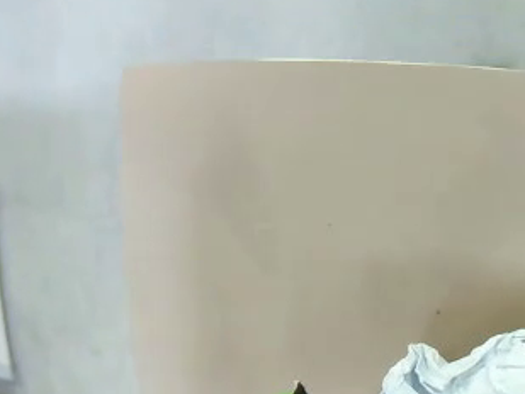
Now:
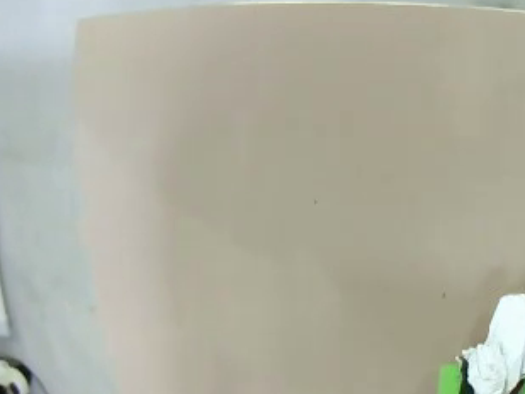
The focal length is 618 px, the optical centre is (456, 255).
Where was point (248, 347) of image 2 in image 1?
[273, 363]
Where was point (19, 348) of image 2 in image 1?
[22, 393]
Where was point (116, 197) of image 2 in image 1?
[158, 227]
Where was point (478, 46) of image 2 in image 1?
[476, 101]
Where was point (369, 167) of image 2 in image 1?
[383, 203]
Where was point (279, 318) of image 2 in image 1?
[301, 336]
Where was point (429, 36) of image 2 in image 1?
[435, 92]
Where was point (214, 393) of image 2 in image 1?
out of view
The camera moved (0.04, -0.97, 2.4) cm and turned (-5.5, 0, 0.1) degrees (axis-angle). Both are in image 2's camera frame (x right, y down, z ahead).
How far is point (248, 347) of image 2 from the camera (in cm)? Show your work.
Match in image 1: (273, 363)
Lens distortion: too large to triangulate
Depth ≈ 16.4 cm
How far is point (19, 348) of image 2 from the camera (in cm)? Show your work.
Match in image 1: (22, 393)
Lens distortion: too large to triangulate
Depth ≈ 123.5 cm
